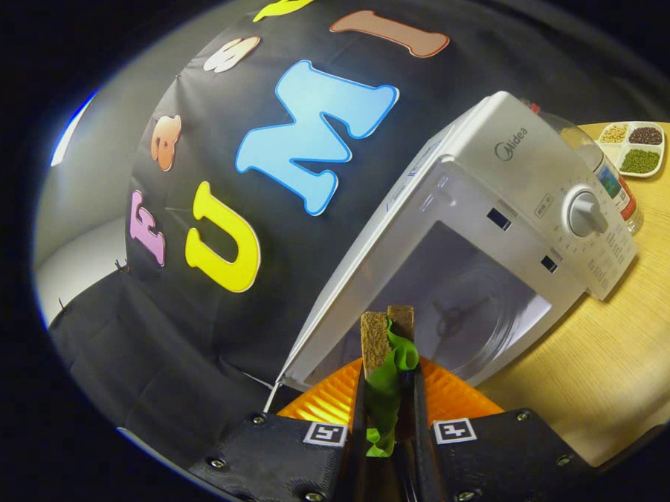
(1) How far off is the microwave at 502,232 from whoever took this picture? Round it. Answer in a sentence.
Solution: The microwave at 502,232 sits 6 in from the camera.
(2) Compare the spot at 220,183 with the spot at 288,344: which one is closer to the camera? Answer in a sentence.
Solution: Looking at the spot at 220,183 and the spot at 288,344, the camera sits closer to the spot at 220,183.
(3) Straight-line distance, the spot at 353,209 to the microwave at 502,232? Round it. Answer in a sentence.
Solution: A straight line from the spot at 353,209 to the microwave at 502,232 would be 16 in long.
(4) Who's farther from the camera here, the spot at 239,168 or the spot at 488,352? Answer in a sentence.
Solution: Of the pair the spot at 239,168 and the spot at 488,352, the one farther out is the spot at 239,168.
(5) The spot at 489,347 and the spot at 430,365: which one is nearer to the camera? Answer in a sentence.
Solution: Of the two, the spot at 489,347 and the spot at 430,365, the one nearest the camera is the spot at 430,365.
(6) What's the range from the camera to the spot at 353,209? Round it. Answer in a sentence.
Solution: Along the camera's viewing axis, the spot at 353,209 is 21 in out.
